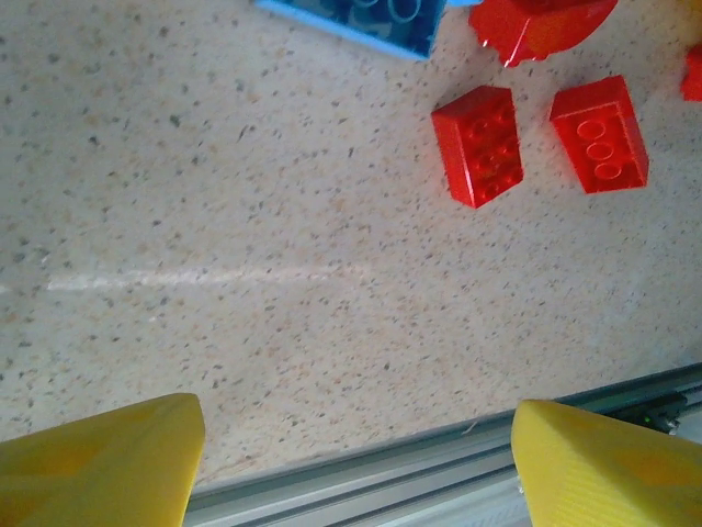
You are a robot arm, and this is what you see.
For this photo, is the spot at (200, 495) or the spot at (586, 404) closer to the camera? Answer in JSON.
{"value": "spot at (200, 495)"}
Give me the depth of the spot at (309, 377). [millimetres] A rough figure will do. Answer in JSON.
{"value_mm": 235}
From the camera's viewpoint, is the spot at (647, 127) closer in than the spot at (30, 153)? Answer in JSON.
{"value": false}
Guess how far the spot at (21, 294) is from the lens. [millimetres] A rough figure will do. Answer in JSON.
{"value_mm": 157}
